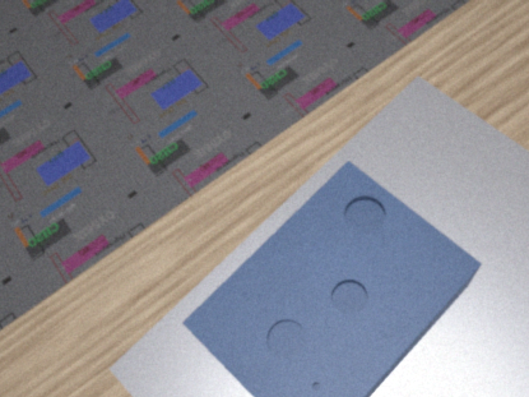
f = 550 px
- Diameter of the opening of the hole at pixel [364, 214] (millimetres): 31
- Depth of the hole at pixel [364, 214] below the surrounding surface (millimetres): 7
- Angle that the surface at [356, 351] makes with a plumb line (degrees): 90
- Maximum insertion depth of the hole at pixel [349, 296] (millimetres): 7
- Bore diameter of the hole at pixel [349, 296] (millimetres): 25
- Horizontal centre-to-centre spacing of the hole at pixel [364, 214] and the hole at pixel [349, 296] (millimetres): 65
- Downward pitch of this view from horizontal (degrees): 62
